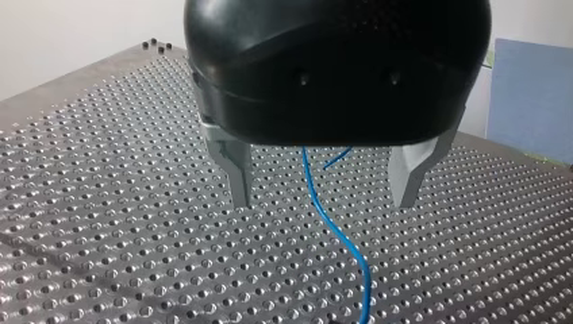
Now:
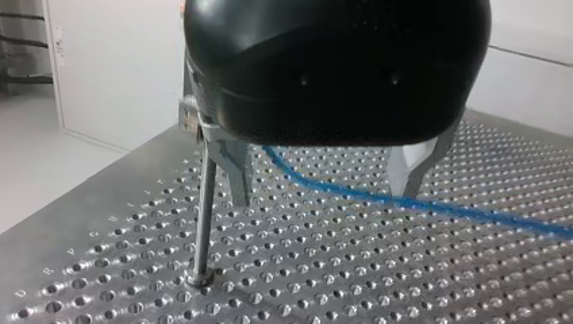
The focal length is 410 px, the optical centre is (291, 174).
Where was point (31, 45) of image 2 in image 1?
out of view
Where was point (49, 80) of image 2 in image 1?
out of view
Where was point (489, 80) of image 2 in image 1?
hidden
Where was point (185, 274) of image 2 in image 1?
out of view
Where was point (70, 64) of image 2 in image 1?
out of view
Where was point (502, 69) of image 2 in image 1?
hidden
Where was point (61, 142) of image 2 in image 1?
out of view
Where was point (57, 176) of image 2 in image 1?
out of view
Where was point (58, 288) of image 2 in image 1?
out of view
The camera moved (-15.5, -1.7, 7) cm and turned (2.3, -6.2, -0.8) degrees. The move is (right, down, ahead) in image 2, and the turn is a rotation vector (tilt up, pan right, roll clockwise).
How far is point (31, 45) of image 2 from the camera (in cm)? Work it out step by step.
Match in image 1: out of view, so can't triangulate
Depth by eye ≈ 176.5 cm
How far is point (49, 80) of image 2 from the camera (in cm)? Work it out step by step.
Match in image 1: out of view, so can't triangulate
Depth by eye ≈ 180.0 cm
